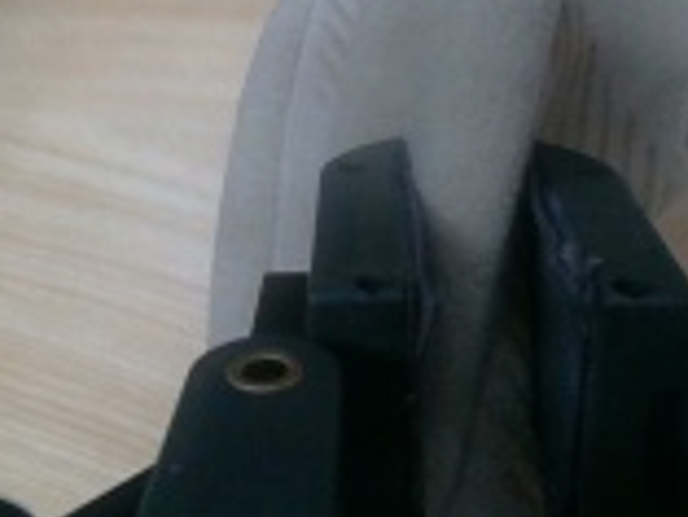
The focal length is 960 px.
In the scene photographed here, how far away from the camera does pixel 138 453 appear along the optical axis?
0.675 ft

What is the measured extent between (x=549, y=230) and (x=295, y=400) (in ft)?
0.103

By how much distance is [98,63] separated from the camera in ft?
0.856

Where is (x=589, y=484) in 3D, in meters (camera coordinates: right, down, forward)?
(0.020, 0.018, 0.078)

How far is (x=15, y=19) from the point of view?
0.279 metres

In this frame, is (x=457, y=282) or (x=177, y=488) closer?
(x=177, y=488)

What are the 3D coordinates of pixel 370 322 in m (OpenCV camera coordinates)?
(0.002, 0.005, 0.075)

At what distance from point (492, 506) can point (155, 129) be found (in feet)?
0.569

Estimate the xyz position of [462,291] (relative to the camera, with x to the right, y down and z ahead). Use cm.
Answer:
(1.2, 0.3, 9.4)

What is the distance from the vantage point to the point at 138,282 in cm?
22.5

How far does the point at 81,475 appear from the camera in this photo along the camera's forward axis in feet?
0.680

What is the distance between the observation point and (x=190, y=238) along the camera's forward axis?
22.6cm

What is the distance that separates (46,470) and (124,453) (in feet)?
0.061

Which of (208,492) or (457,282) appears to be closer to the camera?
(208,492)

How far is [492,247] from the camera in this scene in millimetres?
94

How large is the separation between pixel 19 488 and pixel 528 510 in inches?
5.82

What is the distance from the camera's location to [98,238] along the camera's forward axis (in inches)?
9.22

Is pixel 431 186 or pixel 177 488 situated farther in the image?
pixel 431 186

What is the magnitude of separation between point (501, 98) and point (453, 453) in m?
0.035

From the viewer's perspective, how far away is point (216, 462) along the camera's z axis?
6.3 centimetres
